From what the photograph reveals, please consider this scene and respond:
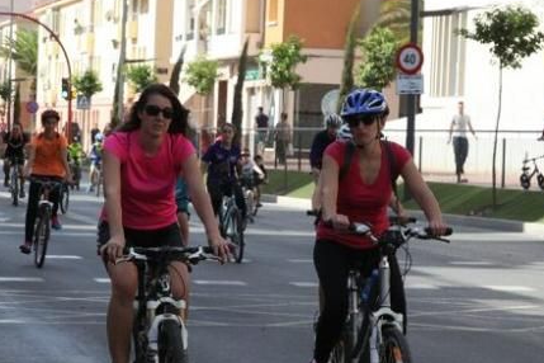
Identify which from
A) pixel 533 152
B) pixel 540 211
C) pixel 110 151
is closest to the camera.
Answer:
pixel 110 151

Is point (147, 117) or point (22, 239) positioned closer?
point (147, 117)

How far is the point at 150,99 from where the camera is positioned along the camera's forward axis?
8.62 m

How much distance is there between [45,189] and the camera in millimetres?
20570

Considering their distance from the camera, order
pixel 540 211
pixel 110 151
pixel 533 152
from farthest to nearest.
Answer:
pixel 533 152
pixel 540 211
pixel 110 151

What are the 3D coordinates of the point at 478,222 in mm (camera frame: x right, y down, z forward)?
(3610, 721, 33566)

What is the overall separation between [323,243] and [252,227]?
21.8 meters

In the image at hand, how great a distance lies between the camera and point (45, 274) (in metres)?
19.4

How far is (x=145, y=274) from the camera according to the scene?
8.63 meters

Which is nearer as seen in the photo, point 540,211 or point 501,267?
point 501,267

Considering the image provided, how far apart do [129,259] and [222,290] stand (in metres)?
9.72

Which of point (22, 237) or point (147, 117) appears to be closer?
point (147, 117)

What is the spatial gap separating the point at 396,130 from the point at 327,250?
4454cm

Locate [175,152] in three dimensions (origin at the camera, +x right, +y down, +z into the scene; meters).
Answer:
(-0.44, -0.13, 8.78)

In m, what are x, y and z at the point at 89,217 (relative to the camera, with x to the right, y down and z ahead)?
(-3.05, 0.60, 31.88)

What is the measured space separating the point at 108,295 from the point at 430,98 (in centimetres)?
4178

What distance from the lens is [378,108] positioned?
8.62 meters

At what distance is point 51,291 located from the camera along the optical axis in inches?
687

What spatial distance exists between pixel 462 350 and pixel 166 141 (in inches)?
200

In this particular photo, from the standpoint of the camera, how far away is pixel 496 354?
13.1 meters

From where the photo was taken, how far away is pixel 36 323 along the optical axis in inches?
572

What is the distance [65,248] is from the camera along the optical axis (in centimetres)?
2361

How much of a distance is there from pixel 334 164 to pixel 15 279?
10.2 metres
